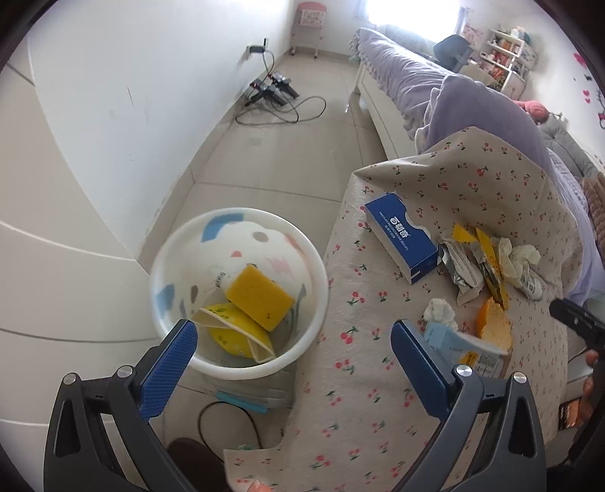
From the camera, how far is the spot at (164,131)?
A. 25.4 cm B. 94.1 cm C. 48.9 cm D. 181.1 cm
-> C
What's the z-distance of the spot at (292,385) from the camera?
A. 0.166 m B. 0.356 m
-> B
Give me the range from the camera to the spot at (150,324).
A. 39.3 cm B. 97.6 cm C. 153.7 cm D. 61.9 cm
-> A
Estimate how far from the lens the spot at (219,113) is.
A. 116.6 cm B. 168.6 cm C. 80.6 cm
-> C
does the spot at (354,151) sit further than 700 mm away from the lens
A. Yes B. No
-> A
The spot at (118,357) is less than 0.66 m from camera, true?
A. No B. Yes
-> B
